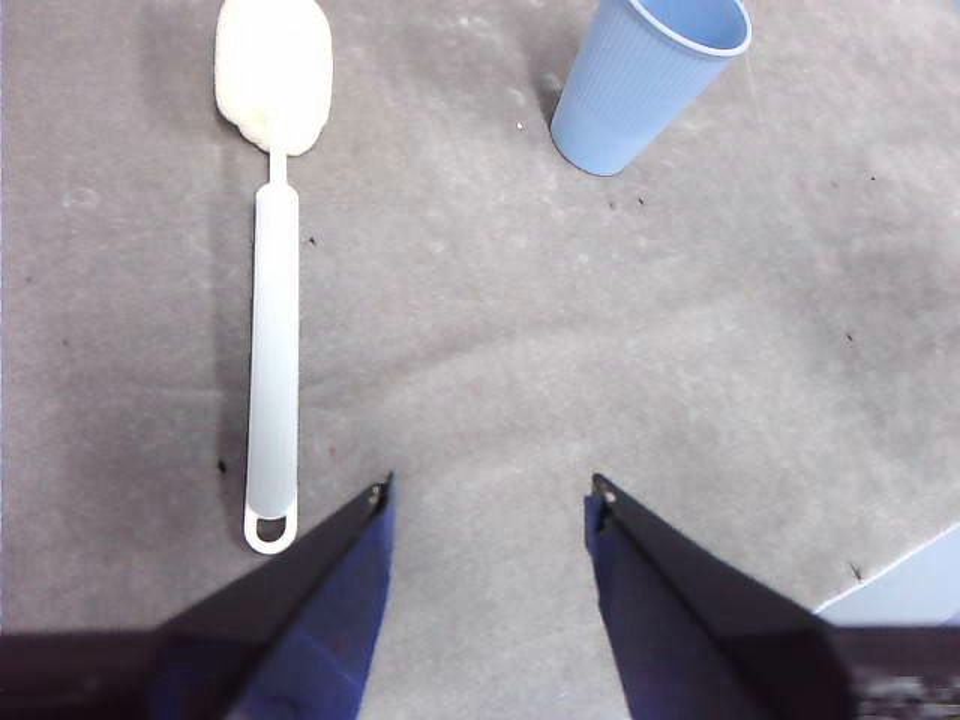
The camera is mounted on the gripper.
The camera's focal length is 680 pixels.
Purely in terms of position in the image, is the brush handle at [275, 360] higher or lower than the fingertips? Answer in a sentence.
The brush handle at [275, 360] is higher in the image.

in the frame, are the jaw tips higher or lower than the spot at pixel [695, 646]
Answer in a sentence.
The jaw tips are higher in the frame.

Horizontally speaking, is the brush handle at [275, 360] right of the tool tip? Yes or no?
No.

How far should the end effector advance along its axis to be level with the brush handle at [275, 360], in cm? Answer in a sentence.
Counting only the direction the gripper points, the brush handle at [275, 360] is ahead of the jaw tips by 15.1 cm.

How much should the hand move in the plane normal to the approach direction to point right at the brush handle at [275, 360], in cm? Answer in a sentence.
Aligning the claw with the brush handle at [275, 360] in gripper coordinates takes 9.0 cm to the left and 2.7 cm down.

